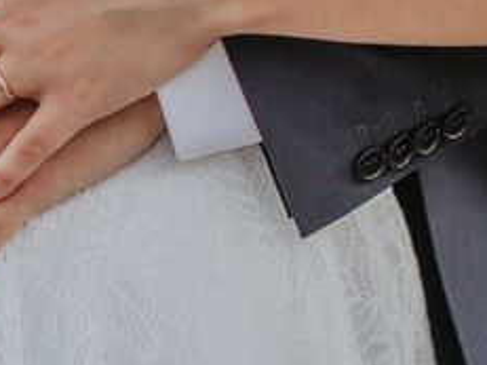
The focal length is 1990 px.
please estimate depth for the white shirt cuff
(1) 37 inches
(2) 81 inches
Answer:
(1)
